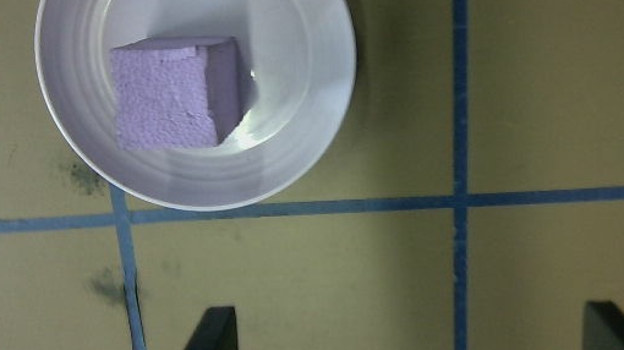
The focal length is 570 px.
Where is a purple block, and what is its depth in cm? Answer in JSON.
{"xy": [175, 83], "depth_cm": 31.4}
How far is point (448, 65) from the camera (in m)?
0.38
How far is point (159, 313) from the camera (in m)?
0.42
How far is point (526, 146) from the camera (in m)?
0.39
